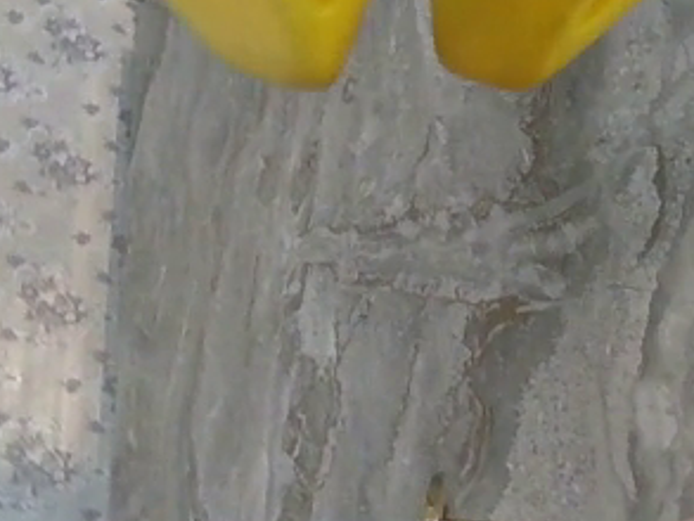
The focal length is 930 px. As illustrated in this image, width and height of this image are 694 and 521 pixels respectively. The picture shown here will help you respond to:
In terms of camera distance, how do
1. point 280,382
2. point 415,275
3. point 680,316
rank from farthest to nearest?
point 280,382 > point 415,275 > point 680,316

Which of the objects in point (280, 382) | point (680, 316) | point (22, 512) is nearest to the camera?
point (680, 316)

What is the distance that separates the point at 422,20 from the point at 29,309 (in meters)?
0.361

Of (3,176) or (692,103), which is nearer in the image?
(692,103)

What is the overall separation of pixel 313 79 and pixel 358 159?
0.388 m

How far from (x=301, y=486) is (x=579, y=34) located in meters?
0.355

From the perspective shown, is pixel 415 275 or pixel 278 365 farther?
pixel 278 365

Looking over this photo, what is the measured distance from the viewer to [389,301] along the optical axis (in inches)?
16.21

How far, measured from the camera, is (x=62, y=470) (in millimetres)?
626

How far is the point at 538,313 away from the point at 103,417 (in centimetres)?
38.7

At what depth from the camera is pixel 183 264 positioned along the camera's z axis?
583 mm

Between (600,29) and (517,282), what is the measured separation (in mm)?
258

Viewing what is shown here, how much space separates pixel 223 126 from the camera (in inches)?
23.10

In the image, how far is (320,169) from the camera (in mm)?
486

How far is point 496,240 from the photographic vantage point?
36.7cm

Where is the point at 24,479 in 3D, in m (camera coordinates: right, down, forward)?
(-0.211, 0.144, 0.610)

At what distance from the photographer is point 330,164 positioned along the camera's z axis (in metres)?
0.478

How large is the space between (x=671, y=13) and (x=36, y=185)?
0.501 meters

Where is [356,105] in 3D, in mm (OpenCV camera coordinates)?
(5, -76, 474)

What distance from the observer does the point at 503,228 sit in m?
0.366

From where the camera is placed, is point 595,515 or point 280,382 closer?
point 595,515

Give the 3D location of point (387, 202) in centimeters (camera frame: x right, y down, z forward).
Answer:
(1.9, -2.6, 43.3)

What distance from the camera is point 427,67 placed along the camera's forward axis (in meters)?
0.434
